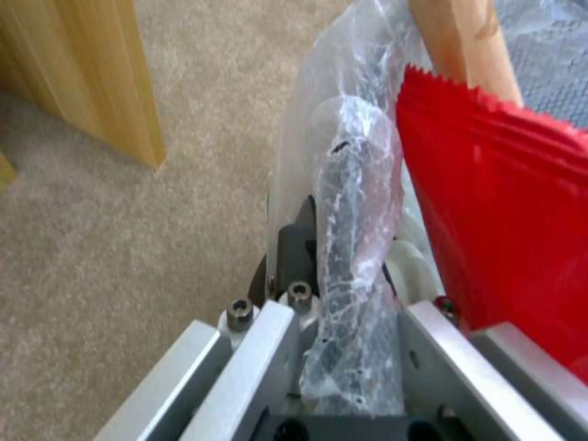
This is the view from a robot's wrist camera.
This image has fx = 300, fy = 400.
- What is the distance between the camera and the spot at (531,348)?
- ~7.4 centimetres
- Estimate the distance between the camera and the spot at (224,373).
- ~7.0 centimetres
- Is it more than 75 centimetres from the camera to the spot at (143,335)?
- nope
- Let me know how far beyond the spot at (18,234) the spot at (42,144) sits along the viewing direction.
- ~6.2 centimetres
